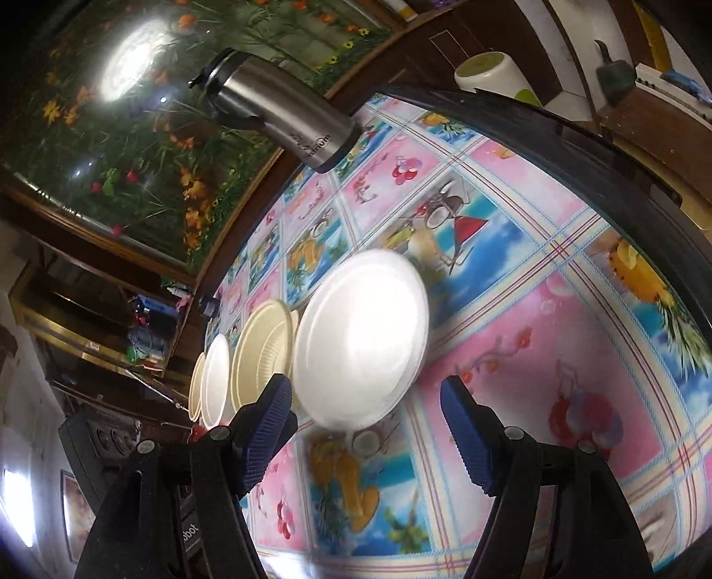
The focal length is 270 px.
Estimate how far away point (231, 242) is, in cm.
132.2
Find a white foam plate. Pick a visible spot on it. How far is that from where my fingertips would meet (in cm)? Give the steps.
Where the fingertips would meet: pixel (365, 382), depth ≈ 12.9 cm
White foam plate: pixel (362, 336), depth ≈ 23.5 cm
Ahead = object depth − fingertip depth = 23.5 − 12.9 = 10.6 cm
Right of the fingertips ≈ -0.2 cm
Down from the fingertips ≈ -1.1 cm
Straight-line distance = √(ahead² + right² + down²) = √(10.6² + (-0.2)² + (-1.1)²) = 10.7 cm
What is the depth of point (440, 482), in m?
0.140
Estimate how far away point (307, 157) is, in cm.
42.9
